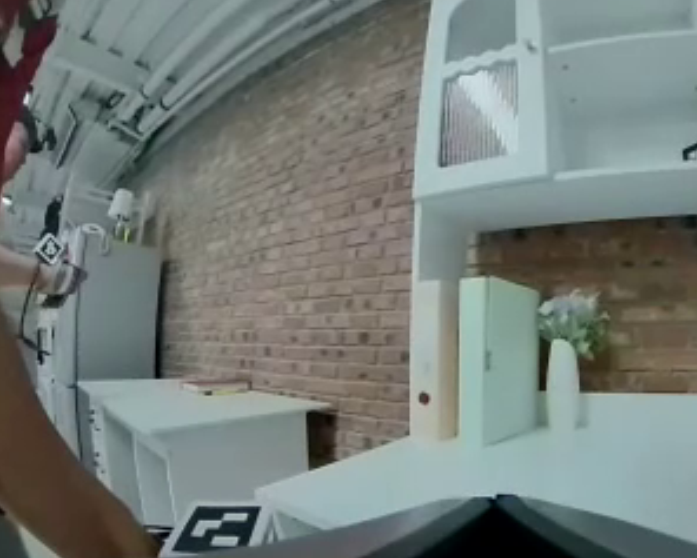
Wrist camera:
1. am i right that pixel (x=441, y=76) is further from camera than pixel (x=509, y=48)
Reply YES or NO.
YES
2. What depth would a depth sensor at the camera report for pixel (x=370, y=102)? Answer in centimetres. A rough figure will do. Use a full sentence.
From the lens, pixel (x=370, y=102) is about 143 centimetres away.
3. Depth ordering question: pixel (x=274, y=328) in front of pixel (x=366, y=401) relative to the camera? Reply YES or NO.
NO
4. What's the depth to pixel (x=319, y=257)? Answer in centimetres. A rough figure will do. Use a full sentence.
From the viewpoint of this photo, pixel (x=319, y=257) is 145 centimetres away.
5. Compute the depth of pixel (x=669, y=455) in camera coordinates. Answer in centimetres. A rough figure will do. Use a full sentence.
Pixel (x=669, y=455) is at a depth of 36 centimetres.
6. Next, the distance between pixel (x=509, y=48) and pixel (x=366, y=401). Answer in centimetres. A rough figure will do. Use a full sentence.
Pixel (x=509, y=48) and pixel (x=366, y=401) are 109 centimetres apart.
